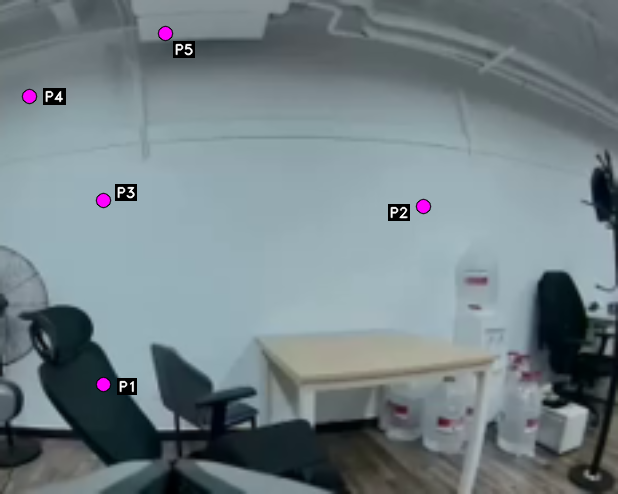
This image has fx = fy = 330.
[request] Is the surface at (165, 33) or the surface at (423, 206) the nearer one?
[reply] the surface at (165, 33)
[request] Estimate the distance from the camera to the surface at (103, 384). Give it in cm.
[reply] 81 cm
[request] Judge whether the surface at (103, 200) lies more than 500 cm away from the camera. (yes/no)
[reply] no
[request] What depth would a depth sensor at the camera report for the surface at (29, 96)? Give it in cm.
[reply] 184 cm
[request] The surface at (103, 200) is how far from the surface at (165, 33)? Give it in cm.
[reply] 127 cm
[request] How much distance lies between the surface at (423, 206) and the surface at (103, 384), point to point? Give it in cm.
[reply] 256 cm
